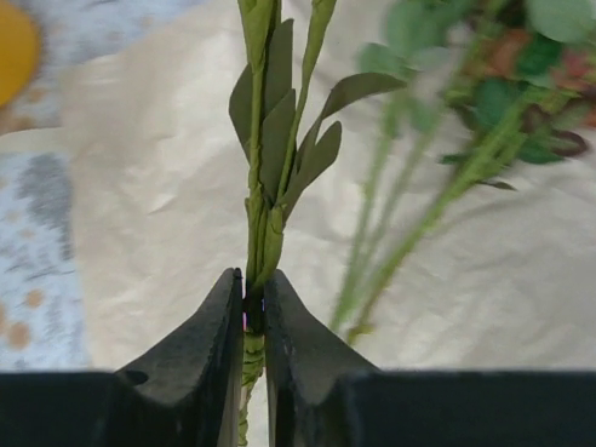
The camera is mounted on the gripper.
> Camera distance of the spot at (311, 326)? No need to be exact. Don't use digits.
Ten centimetres.
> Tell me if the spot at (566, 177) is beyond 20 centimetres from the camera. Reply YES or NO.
YES.
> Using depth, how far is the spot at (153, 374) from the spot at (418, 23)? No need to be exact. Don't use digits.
Thirty-eight centimetres.
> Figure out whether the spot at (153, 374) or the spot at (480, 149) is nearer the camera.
The spot at (153, 374).
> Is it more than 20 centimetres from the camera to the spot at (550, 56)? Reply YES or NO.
YES.
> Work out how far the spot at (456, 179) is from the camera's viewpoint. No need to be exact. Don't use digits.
Forty centimetres.
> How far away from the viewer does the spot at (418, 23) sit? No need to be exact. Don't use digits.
Forty centimetres.
